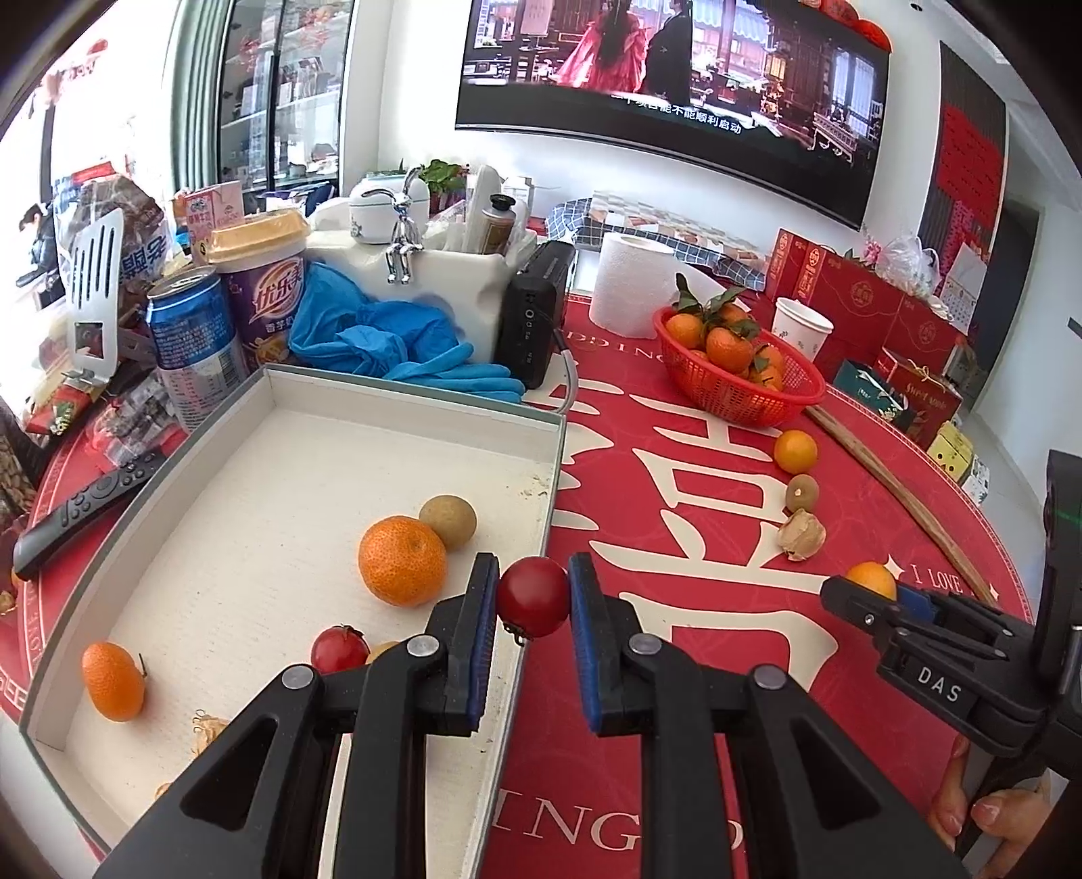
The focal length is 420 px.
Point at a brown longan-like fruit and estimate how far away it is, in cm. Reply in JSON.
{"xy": [448, 521], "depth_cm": 18.0}
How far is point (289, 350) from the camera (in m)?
0.267
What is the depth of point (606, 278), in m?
0.396
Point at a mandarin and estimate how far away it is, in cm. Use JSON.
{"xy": [401, 560], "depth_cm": 15.0}
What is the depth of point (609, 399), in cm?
31.9
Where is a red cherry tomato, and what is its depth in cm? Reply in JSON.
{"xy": [533, 597], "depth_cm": 10.7}
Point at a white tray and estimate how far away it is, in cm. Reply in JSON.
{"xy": [271, 474], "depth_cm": 21.1}
